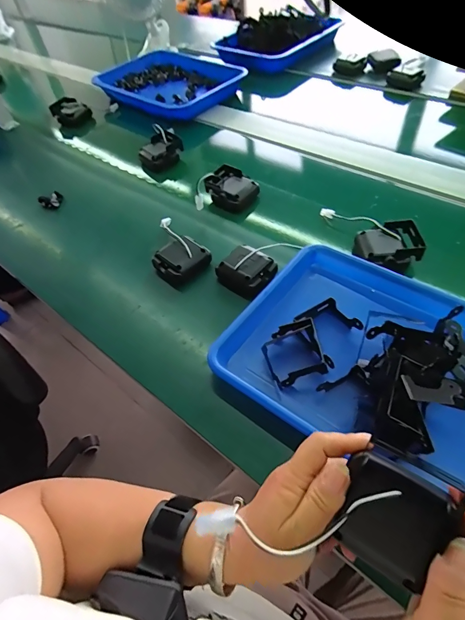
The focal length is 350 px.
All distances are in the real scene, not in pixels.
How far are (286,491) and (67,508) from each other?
187 millimetres

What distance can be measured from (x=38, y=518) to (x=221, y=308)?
29.6 cm

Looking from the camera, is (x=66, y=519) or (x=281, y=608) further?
(x=281, y=608)

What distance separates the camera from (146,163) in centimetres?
72.3

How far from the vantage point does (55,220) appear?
2.131 feet

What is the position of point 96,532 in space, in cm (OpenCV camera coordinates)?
(-10.8, 17.7, 27.9)

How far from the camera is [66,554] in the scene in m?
0.27

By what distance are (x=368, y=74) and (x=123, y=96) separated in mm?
643

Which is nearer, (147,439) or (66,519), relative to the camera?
(66,519)

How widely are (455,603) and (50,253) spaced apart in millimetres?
624

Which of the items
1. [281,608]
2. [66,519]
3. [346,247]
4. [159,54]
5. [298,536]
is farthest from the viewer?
[159,54]

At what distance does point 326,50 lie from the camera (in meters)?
1.03

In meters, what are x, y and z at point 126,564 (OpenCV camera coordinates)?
(-0.081, 0.196, 0.271)

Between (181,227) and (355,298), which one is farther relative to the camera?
(181,227)

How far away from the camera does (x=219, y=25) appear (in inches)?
88.62

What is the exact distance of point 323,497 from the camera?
23.1 cm

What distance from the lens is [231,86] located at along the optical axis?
870 mm

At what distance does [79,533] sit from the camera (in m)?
0.28

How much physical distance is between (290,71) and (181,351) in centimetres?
98.1

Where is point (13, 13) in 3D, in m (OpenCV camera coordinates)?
(-1.191, -1.614, 1.911)

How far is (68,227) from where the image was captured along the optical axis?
63.8cm

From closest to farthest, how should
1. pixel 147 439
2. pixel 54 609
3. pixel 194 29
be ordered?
pixel 54 609, pixel 147 439, pixel 194 29

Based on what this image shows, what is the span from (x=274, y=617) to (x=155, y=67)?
1.22 metres
